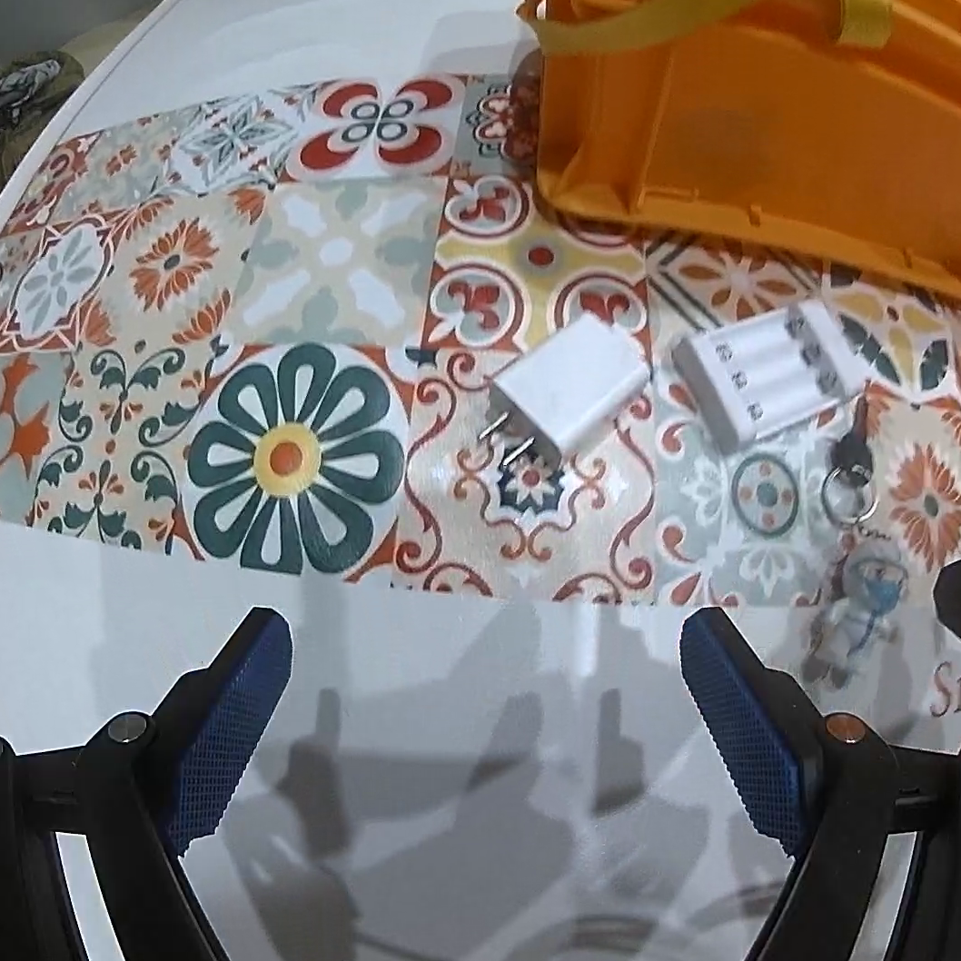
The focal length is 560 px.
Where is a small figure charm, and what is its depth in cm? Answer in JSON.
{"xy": [851, 620], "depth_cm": 16.5}
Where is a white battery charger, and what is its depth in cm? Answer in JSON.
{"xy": [760, 374], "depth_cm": 20.4}
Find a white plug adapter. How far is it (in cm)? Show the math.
Location: (573, 387)
Endpoints: (539, 344), (603, 433)
Size in pixels = sqrt((603 - 539)**2 + (433 - 344)**2) = 110 px
Actual size ~ 3.8 cm
Depth = focal length * actual size / size in pixels = 560 * 3.8 / 110 = 19.3 cm
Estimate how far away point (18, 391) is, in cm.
22.1
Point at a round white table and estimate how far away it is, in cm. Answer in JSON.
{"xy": [128, 665], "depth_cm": 18.2}
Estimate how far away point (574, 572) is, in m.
0.19
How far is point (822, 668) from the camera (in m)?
0.18
